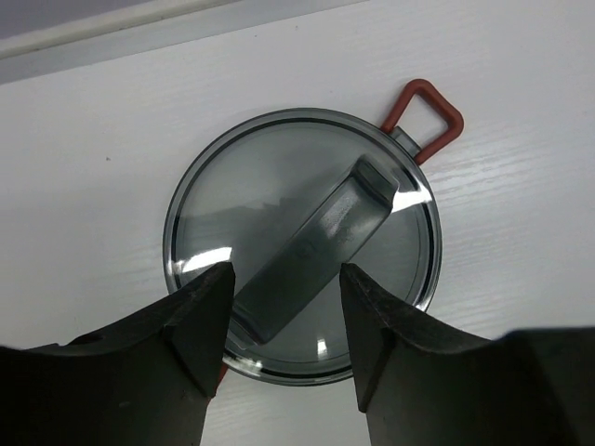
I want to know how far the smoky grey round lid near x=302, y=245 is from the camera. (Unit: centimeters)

15.6 centimeters

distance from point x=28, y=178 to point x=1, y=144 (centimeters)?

2.2 centimeters

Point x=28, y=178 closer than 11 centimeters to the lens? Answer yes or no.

no

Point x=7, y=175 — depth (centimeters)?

18.7 centimeters

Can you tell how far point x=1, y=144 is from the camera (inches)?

7.3 inches

